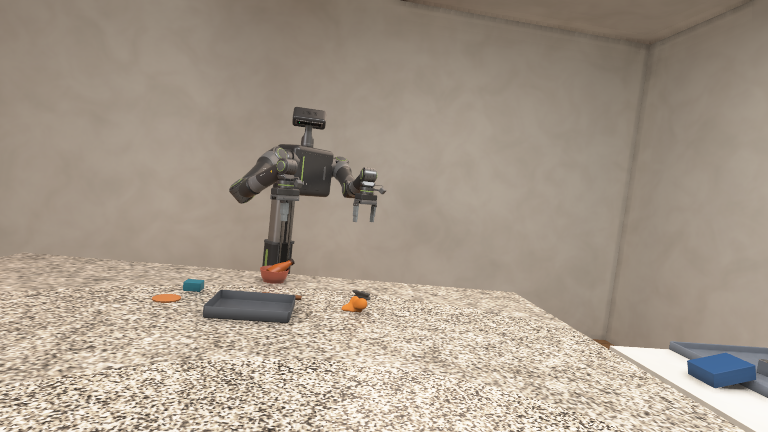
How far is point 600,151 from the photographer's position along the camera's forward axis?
3.98 meters

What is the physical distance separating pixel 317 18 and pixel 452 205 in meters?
2.08

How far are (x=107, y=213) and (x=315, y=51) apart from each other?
2287mm

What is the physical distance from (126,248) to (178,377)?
128.75 inches

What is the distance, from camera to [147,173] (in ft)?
11.38

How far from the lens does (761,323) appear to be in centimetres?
270.5

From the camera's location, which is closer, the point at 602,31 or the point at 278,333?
the point at 278,333

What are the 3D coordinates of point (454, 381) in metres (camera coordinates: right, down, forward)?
(0.160, 0.375, 0.909)

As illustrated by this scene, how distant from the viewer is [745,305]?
2819mm

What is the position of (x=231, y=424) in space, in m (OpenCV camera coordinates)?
(-0.253, 0.345, 0.664)

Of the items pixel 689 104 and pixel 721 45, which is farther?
pixel 689 104

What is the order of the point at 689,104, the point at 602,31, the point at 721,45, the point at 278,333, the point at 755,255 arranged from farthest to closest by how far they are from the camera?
the point at 602,31, the point at 689,104, the point at 721,45, the point at 755,255, the point at 278,333

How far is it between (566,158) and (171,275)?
11.943 ft

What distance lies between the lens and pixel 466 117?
378.3 cm

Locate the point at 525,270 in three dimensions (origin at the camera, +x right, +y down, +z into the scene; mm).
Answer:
(1406, 541, 3983)

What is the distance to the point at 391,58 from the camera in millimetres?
3652

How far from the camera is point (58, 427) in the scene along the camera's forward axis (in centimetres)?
61.0

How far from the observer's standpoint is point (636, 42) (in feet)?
12.92

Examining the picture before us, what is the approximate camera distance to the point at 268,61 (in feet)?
11.55

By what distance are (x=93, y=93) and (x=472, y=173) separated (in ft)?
11.07

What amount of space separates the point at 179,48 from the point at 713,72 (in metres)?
4.42

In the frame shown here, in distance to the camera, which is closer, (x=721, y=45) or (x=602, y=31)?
(x=721, y=45)

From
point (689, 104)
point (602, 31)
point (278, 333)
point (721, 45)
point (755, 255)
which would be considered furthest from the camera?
point (602, 31)
